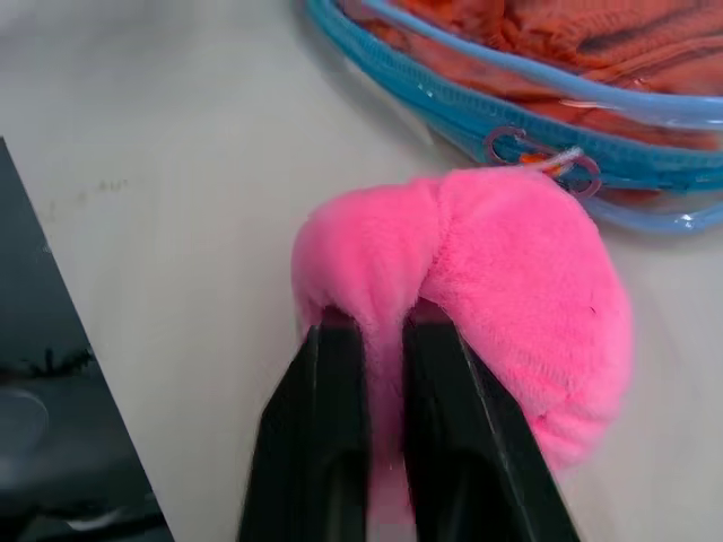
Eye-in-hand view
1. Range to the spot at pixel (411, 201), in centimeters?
9.9
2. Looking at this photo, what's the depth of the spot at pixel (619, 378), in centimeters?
9.0
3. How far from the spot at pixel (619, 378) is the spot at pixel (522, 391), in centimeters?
2.1
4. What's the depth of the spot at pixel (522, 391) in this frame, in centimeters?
8.8
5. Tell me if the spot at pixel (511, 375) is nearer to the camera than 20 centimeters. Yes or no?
yes
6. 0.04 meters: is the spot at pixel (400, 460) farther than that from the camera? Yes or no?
yes
